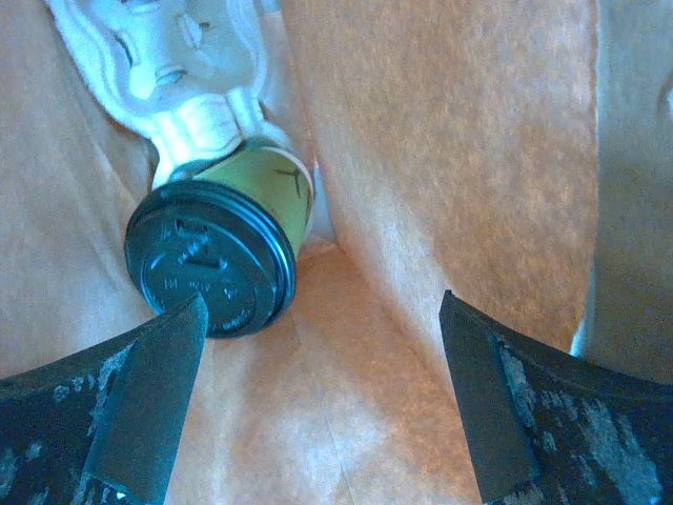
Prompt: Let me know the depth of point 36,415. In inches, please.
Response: 3 in

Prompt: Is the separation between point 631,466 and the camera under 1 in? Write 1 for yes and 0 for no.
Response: 0

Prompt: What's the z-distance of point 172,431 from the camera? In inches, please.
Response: 5 in

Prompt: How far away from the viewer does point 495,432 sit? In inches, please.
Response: 4 in

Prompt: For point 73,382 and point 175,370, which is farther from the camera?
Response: point 175,370

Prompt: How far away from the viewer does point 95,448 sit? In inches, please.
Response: 3 in

